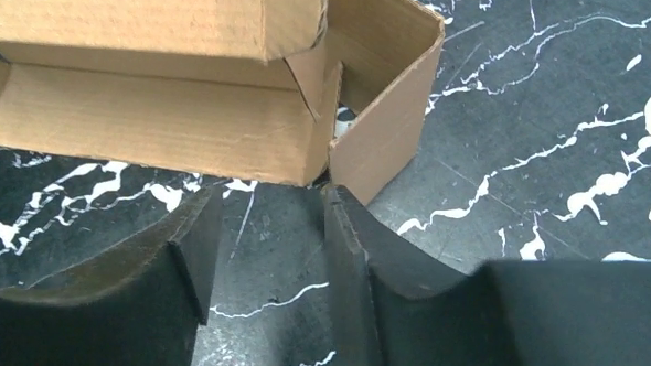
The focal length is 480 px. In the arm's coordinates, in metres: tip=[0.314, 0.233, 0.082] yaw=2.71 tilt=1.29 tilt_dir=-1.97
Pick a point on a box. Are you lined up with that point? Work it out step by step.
Box: at (207, 116)
Spot straight below the gripper: (296, 239)
Error right in the image ≈ -0.042 m
Error up in the image ≈ 0.061 m
Image right, in the arm's axes = (cos(yaw), sin(yaw)) = (cos(2.71), sin(2.71)) = (-0.908, 0.418)
Image up, in the arm's axes = (-sin(yaw), cos(yaw)) = (-0.418, -0.908)
Move = error right × image right + error up × image up = -0.042 × (-0.908, 0.418) + 0.061 × (-0.418, -0.908) = (0.013, -0.073) m
Target = tip + move = (0.314, 0.233) + (0.013, -0.073) = (0.327, 0.160) m
Distance to move = √(0.013² + (-0.073)²) = 0.074 m
Lined up (within 0.02 m)? 0.074 ≥ 0.02, so no
